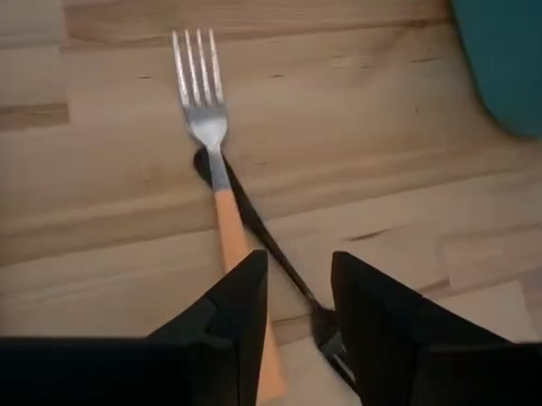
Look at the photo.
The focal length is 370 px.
sensor-to-orange-handled fork near <218, 169> distance (m): 0.208
range to the wooden desk near <382, 124> (m): 0.236
farther target (the point at <171, 90>, the point at <242, 309>): point at <171, 90>
the point at <447, 192> distance to camera (m): 0.238
closer to camera (the point at <92, 290> vs the point at <475, 68>): point at <92, 290>
estimated depth of the point at <121, 123> (m): 0.202
